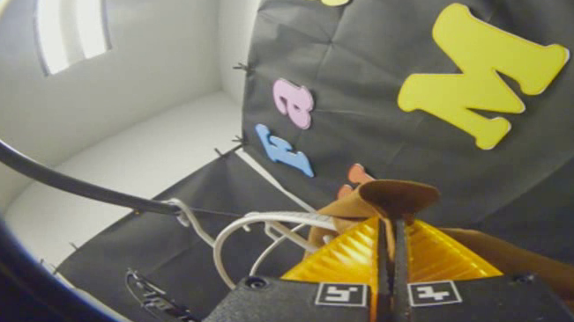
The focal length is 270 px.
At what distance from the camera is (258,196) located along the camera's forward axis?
130.0cm

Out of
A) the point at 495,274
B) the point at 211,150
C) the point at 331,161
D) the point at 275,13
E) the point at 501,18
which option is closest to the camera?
the point at 495,274

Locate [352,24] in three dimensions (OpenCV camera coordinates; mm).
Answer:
(132, -372, 551)

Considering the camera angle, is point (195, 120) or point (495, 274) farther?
point (195, 120)

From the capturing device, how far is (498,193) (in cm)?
52.4

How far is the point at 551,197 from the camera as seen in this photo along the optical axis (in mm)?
401

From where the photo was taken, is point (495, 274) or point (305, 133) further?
point (305, 133)

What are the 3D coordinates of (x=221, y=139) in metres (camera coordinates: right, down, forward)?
(-0.492, -0.161, 1.898)

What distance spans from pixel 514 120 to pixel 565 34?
0.243 meters

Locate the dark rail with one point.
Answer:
(57, 178)

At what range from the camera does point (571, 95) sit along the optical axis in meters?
0.247

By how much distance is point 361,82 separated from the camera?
635 millimetres

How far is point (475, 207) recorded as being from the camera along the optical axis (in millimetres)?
605

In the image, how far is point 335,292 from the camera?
0.245ft

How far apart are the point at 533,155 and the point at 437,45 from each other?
1.161 ft

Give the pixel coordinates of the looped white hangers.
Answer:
(254, 234)

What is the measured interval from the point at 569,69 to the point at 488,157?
0.314 meters

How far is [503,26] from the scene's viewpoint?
11.39 inches

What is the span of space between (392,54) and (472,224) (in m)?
0.617
